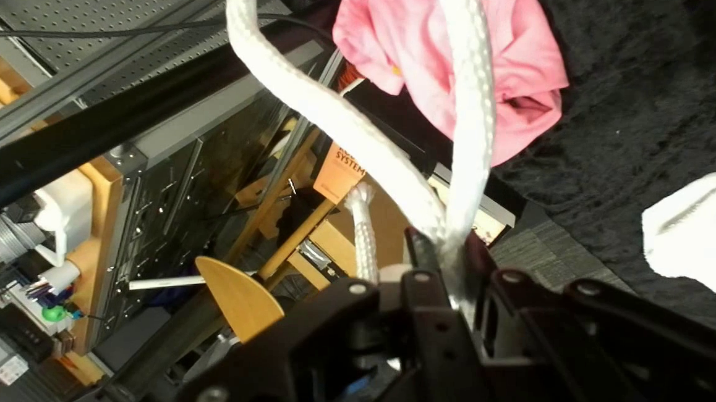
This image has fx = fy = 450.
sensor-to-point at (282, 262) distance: 1.27 meters
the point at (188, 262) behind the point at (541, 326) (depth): 2.47 meters
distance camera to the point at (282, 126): 1.87 meters
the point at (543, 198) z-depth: 0.50 meters
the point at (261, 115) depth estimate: 1.47 meters
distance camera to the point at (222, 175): 1.65 meters
